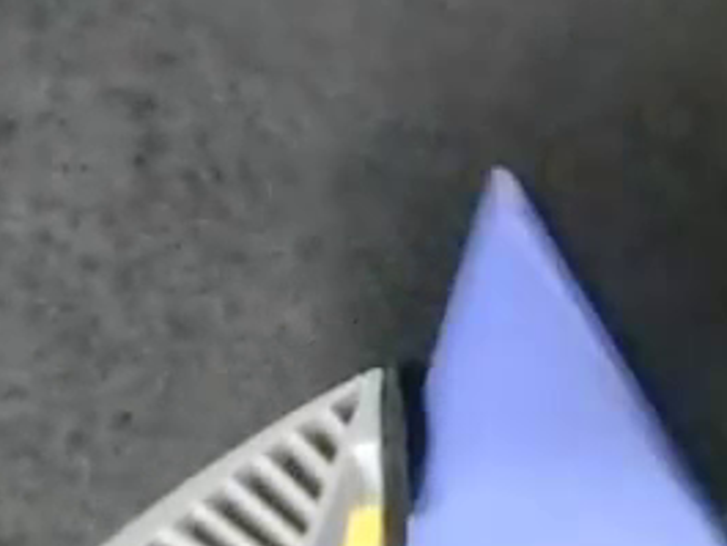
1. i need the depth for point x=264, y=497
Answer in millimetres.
107
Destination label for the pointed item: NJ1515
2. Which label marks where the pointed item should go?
The pointed item should go to the place labelled NJ1515.
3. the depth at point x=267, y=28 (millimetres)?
102
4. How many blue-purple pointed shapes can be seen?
There is one blue-purple pointed shape.
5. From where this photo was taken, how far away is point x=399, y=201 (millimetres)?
109
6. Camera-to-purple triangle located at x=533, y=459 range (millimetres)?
121
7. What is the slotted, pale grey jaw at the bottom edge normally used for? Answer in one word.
Gripping
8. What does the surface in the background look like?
It is a dark grey surface with a mottled look.
